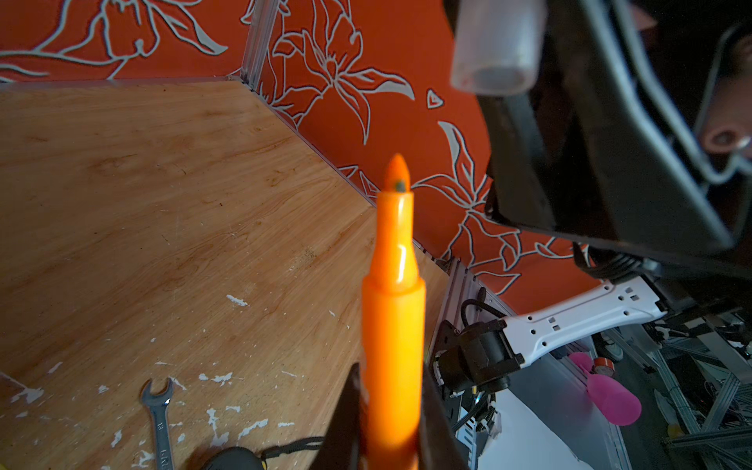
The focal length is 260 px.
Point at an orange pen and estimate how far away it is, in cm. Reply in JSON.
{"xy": [393, 282], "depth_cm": 5.5}
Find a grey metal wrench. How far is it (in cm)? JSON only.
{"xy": [158, 402], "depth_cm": 26.2}
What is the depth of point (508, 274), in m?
0.70
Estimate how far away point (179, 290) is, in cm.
33.0
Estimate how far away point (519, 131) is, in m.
0.07
